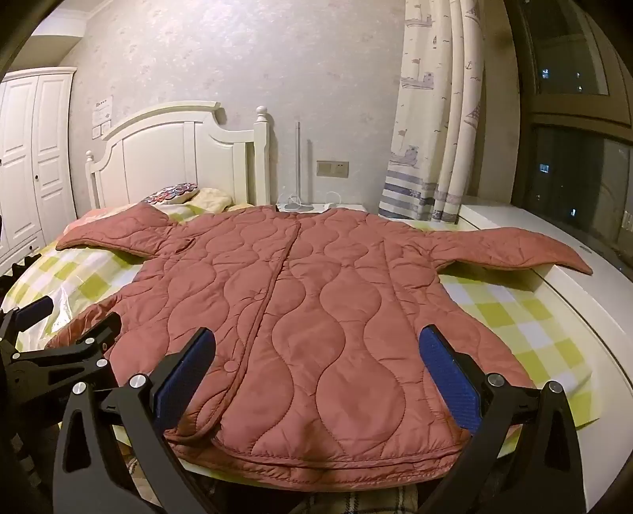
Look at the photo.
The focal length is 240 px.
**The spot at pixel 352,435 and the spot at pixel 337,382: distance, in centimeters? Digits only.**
5.1

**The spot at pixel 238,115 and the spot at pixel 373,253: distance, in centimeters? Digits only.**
122.4

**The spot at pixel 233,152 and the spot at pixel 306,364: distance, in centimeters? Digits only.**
130.0

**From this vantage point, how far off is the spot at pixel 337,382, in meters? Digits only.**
0.190

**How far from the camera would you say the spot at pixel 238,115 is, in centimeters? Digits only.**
114.8

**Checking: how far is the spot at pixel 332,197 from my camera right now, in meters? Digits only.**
1.361

